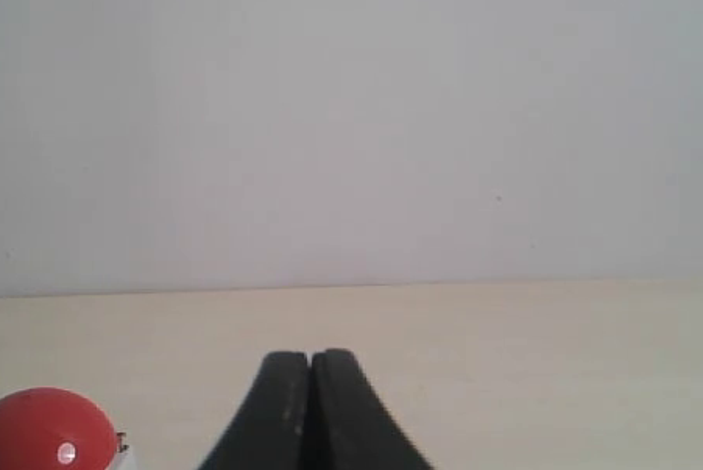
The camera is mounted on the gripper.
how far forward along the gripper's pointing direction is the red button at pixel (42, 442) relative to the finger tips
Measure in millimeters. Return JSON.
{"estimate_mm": 235}

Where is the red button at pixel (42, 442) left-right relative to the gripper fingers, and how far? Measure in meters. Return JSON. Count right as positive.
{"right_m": -0.13}

